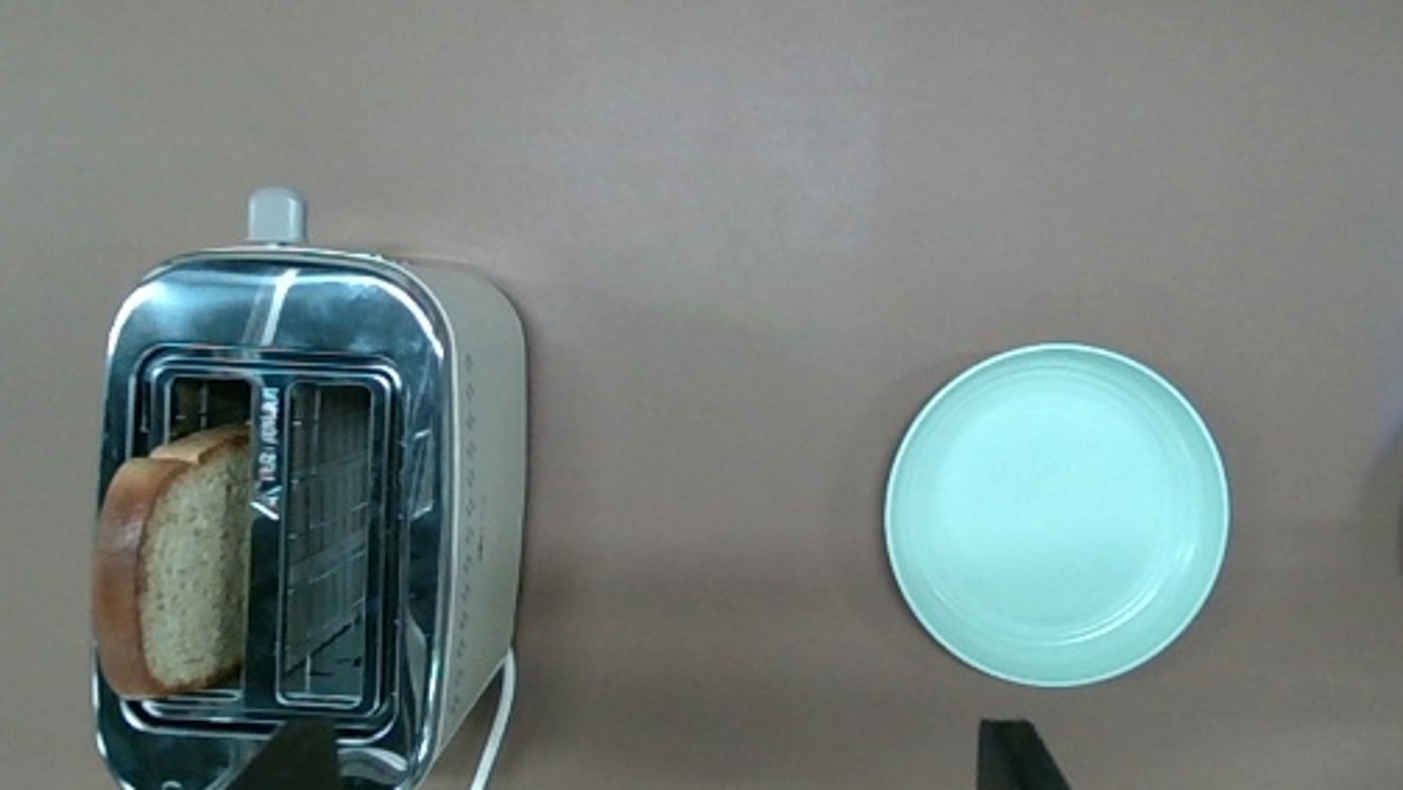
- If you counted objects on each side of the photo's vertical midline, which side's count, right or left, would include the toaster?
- left
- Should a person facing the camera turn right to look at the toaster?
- yes
